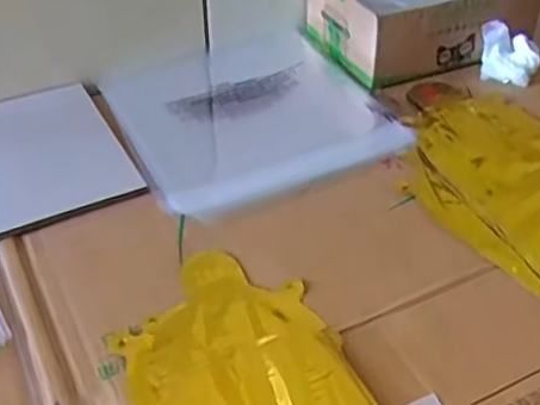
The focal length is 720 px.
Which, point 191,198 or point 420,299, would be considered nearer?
point 420,299

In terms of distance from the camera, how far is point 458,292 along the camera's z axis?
465 mm

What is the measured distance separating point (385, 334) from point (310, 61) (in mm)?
337

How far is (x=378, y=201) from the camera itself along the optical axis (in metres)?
0.53

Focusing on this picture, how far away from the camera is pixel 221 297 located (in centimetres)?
46.4

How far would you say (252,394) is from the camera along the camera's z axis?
1.335ft

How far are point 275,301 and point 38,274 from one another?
0.530 feet

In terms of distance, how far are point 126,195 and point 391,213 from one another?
196 mm

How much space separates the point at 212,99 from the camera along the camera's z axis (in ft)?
2.08

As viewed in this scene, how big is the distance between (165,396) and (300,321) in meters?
0.09

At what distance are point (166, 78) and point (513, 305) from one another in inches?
14.55

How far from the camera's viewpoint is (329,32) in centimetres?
68.6

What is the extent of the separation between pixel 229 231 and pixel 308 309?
9.0cm

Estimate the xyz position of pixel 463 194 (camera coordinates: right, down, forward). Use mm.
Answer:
(143, -6, 536)

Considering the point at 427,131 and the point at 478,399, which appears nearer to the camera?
the point at 478,399

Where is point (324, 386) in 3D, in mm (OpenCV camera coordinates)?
(31, 104, 406)

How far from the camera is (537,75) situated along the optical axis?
25.83 inches

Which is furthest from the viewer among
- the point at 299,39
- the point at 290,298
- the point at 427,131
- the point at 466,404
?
the point at 299,39

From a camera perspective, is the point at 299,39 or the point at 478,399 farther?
the point at 299,39

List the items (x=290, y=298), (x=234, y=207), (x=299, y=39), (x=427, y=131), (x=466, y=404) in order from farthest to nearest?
(x=299, y=39), (x=427, y=131), (x=234, y=207), (x=290, y=298), (x=466, y=404)

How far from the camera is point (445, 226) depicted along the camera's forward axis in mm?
511

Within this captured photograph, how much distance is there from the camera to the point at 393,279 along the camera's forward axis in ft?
1.56

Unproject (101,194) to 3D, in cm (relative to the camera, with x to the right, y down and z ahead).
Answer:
(-12.7, -0.6, 54.5)
